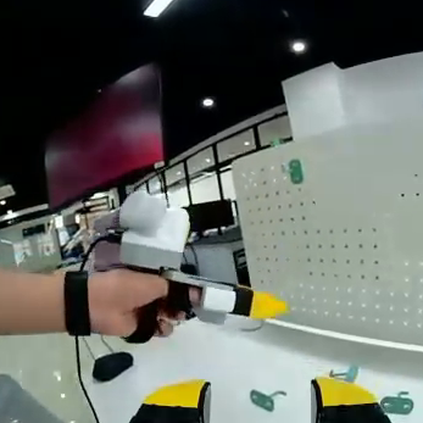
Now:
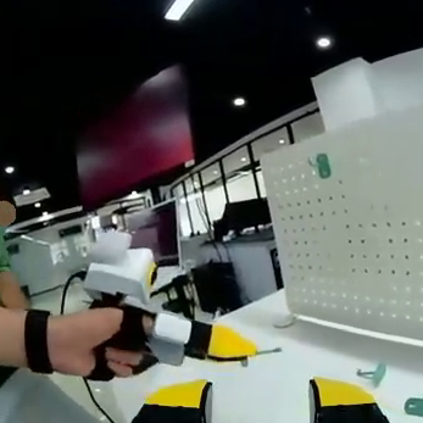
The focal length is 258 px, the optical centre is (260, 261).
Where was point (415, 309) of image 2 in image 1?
[384, 312]
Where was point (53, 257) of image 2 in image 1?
[16, 257]
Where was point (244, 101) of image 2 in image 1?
[213, 102]
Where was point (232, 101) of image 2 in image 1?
[201, 102]
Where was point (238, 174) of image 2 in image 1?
[202, 175]
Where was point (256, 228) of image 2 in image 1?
[219, 230]
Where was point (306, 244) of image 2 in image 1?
[275, 248]
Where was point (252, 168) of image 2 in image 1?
[217, 169]
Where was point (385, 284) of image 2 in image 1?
[354, 288]
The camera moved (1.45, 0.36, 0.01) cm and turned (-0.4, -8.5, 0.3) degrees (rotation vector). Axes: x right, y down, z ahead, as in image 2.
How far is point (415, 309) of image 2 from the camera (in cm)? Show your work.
In image 1: (384, 312)
Lens distortion: too large to triangulate
Estimated depth: about 35.8 cm
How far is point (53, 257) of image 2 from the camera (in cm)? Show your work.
In image 1: (16, 257)
Lens distortion: too large to triangulate
Estimated depth: about 434.7 cm
